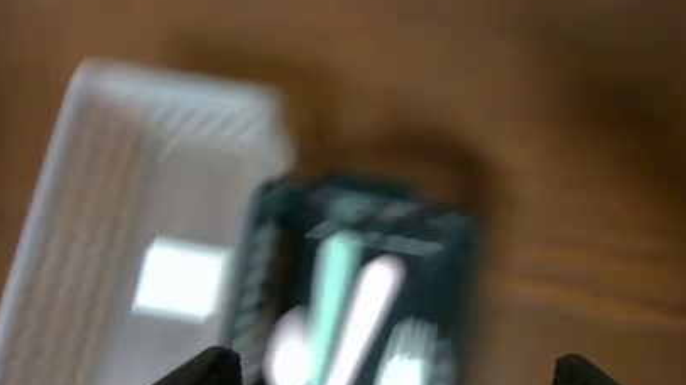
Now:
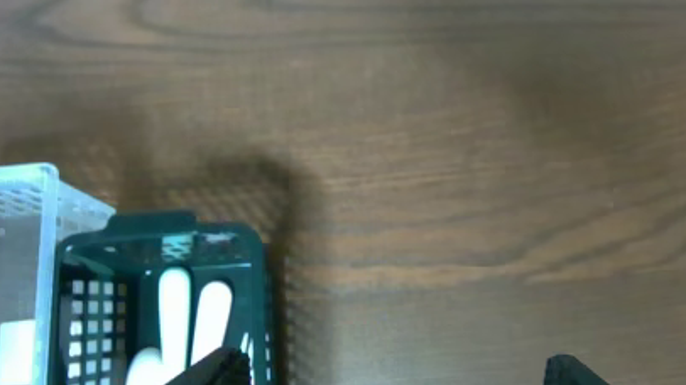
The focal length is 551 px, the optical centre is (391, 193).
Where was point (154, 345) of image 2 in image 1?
[304, 305]
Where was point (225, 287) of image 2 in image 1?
[399, 264]
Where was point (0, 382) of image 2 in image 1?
[140, 302]
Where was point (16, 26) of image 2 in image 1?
out of view
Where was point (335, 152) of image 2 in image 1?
[533, 152]
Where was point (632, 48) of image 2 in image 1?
out of view
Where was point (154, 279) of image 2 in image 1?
[319, 238]
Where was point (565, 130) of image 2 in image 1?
out of view
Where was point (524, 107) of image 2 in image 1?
out of view
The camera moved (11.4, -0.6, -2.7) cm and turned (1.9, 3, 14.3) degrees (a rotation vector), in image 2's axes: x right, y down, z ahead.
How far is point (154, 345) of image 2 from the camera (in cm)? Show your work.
Match in image 1: (304, 305)
Lens distortion: small
Without the rotation = (304, 305) rotated by (-1.9, -3, -14.3) degrees = (307, 347)
Disparity in x = 307 - 154 = 153 px
Pixels from centre = 307 - 391 = -84 px
Depth = (focal length · move right - pixels from centre · move ahead) / disparity = (551 · 11.4 - (-84) · (-2.7)) / 153 = (6281.4 - 226.8) / 153 = 6054.6 / 153 = 39.6 cm
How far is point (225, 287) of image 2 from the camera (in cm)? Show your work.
Match in image 1: (399, 264)
Lens distortion: small
Without the rotation = (399, 264) rotated by (-1.9, -3, -14.3) degrees = (390, 282)
Disparity in x = 390 - 225 = 165 px
Pixels from centre = 390 - 391 = -1 px
Depth = (focal length · move right - pixels from centre · move ahead) / disparity = (551 · 11.4 - (-1) · (-2.7)) / 165 = (6281.4 - 2.7) / 165 = 6278.7 / 165 = 38.1 cm
